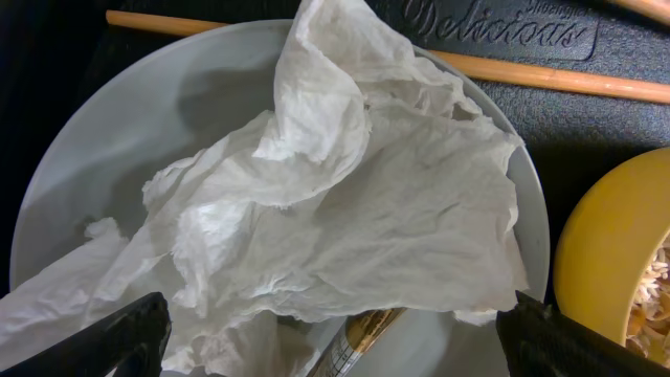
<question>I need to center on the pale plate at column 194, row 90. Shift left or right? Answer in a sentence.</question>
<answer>With respect to the fingers, the pale plate is located on the left.</answer>
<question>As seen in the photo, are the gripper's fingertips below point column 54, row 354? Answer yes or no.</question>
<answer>No.</answer>
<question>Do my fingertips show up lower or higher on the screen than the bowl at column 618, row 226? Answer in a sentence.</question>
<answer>In the camera image, the fingertips appear lower than the bowl at column 618, row 226.</answer>
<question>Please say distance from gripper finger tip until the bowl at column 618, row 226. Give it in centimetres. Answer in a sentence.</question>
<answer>From the fingertips, the distance to the bowl at column 618, row 226 comes to 10.4 centimeters.</answer>
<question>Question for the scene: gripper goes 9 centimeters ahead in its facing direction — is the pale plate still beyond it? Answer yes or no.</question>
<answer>No.</answer>
